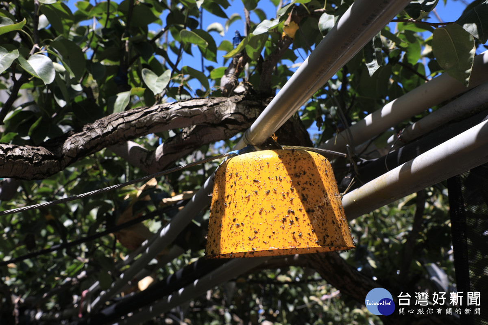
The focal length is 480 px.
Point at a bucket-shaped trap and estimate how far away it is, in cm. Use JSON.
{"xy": [276, 207], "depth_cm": 50.9}
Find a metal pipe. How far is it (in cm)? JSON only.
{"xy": [161, 241], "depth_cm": 94.6}
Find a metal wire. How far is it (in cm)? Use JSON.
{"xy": [314, 150], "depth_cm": 66.2}
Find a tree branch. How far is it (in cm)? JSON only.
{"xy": [422, 22], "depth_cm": 56.5}
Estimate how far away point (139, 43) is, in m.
0.97
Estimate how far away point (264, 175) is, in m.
0.52
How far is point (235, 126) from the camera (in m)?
0.81
